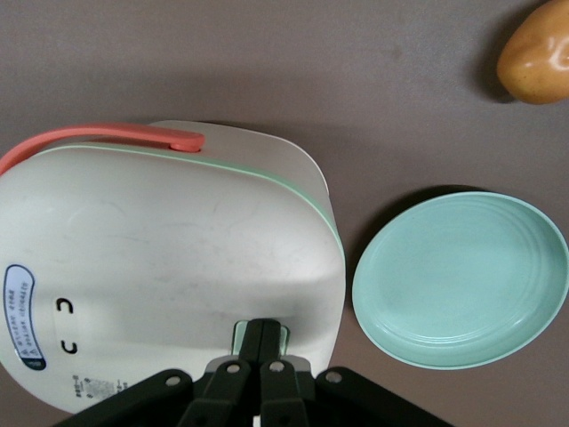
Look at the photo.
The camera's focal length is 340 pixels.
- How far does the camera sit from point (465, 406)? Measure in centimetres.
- about 40.6 cm
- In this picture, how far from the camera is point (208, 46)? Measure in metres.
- about 0.285 m
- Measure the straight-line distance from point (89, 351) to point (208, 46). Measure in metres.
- about 0.241 m
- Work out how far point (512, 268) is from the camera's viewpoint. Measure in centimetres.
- about 33.1 cm
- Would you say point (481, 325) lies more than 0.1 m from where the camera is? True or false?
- true
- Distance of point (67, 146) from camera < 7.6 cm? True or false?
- false
